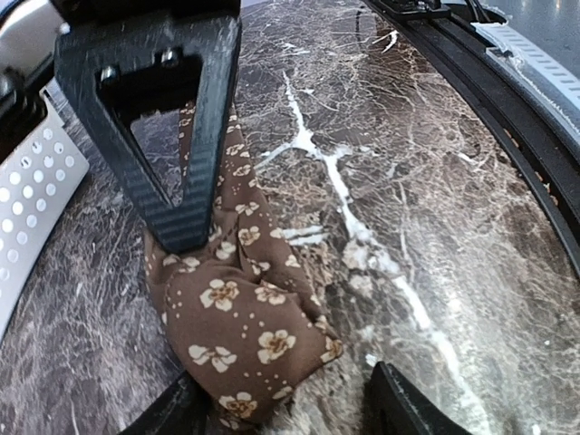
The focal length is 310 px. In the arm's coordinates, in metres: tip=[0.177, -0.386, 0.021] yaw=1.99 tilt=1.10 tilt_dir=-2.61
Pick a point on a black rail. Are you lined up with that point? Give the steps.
Black rail: pixel (508, 101)
Spot straight below the gripper: (289, 383)
Gap right in the picture ≈ 0.155 m
Gap up in the picture ≈ 0.147 m
Picture right, in the arm's axes = (cos(yaw), sin(yaw)) = (cos(1.99), sin(1.99)) = (-0.407, 0.913)
Picture up, in the arm's axes = (-sin(yaw), cos(yaw)) = (-0.913, -0.407)
Move = gap right × picture right + gap up × picture up = 0.155 × (-0.407, 0.913) + 0.147 × (-0.913, -0.407) = (-0.197, 0.082) m
Target = tip + move = (0.177, -0.386) + (-0.197, 0.082) = (-0.020, -0.304) m
Length of the move = √((-0.197)² + 0.082²) = 0.213 m
Lined up (within 0.02 m)? 0.213 ≥ 0.02, so no
